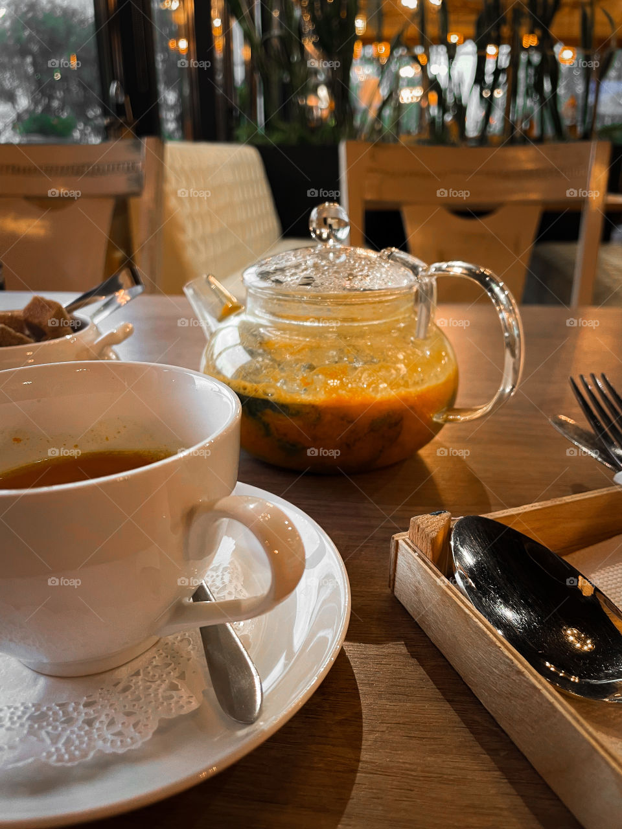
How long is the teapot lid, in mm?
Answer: 90mm or so.
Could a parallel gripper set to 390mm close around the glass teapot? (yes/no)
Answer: Yes.
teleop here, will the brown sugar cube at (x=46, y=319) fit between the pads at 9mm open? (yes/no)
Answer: No.
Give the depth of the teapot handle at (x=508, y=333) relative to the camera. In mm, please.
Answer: Close to 482mm.
